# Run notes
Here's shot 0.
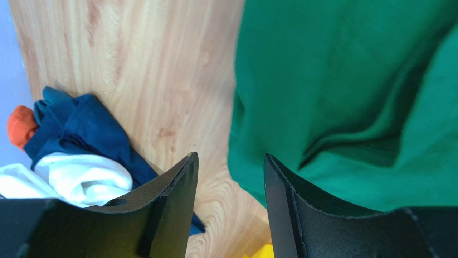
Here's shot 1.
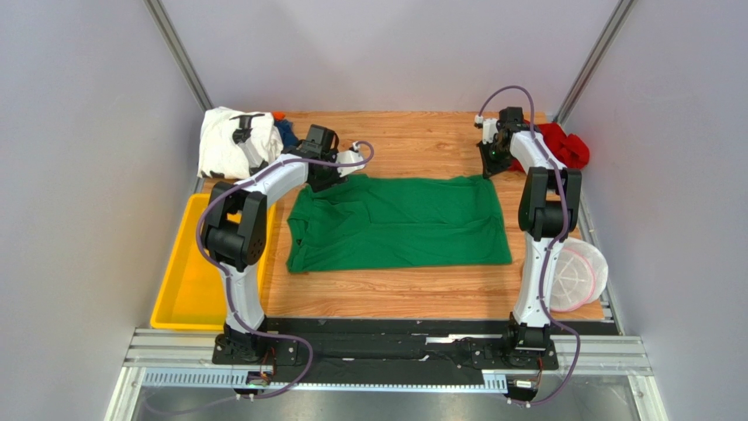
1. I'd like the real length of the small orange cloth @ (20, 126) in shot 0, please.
4.5 cm
